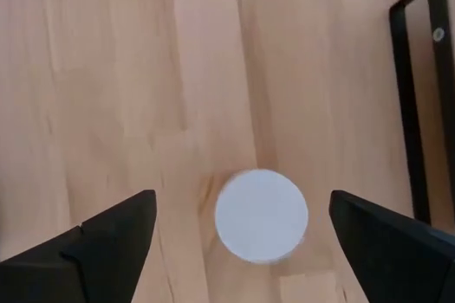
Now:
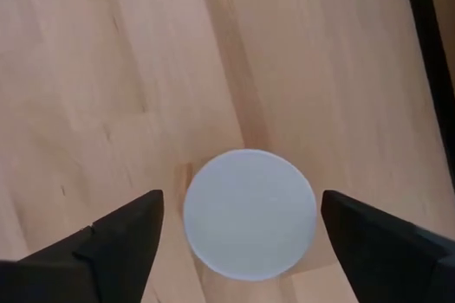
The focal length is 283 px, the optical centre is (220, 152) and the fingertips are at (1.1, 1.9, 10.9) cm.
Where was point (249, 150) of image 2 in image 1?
[263, 170]
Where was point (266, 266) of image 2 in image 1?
[268, 252]
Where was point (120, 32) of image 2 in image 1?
[174, 65]
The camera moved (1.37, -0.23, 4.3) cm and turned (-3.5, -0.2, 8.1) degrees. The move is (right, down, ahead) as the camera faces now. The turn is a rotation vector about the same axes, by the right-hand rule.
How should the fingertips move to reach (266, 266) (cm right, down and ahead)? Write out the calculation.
In image 1: (268, 252)
Lens distortion: small
Corrected for the turn = (268, 252) rotated by (3.5, 0.2, -8.1) degrees = (280, 225)
Disparity in y = 225 - 266 = -41 px
Pixels from centre = 225 - 152 = 73 px
Depth = (focal length × move down - pixels from centre × move ahead) / disparity = (283 × (-0.23) - 73 × 4.3) / (-41) = (-65.09 - 313.9) / (-41) = -378.99 / (-41) = 9.2 cm
Right of the camera = (x - centre x) × depth / focal length = (266 - 220) × 9.2 / 283 = 1.5 cm
Down from the camera = (y - centre y) × depth / focal length = (266 - 152) × 9.2 / 283 = 3.7 cm
Offset = (right, down, depth) - fingertips = (1.5, 3.7, 9.2) - (1.1, 1.9, 10.9) = (0.4, 1.8, -1.7) cm
Between the fingers? maybe
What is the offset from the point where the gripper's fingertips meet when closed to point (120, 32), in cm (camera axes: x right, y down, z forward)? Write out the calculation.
In image 1: (174, 65)
Lens distortion: small
Corrected for the turn = (174, 65) rotated by (3.5, 0.2, -8.1) degrees = (161, 53)
Disparity in x = 161 - 120 = 41 px
Pixels from centre = 161 - 220 = -59 px
Depth = (focal length × move right - pixels from centre × move ahead) / disparity = (283 × 1.37 - (-59) × 4.3) / 41 = (387.71 - (-253.7)) / 41 = 641.41 / 41 = 15.6 cm
Right of the camera = (x - centre x) × depth / focal length = (120 - 220) × 15.6 / 283 = -5.5 cm
Down from the camera = (y - centre y) × depth / focal length = (32 - 152) × 15.6 / 283 = -6.6 cm
Offset = (right, down, depth) - fingertips = (-5.5, -6.6, 15.6) - (1.1, 1.9, 10.9) = (-6.6, -8.5, 4.7) cm
Between the fingers? no
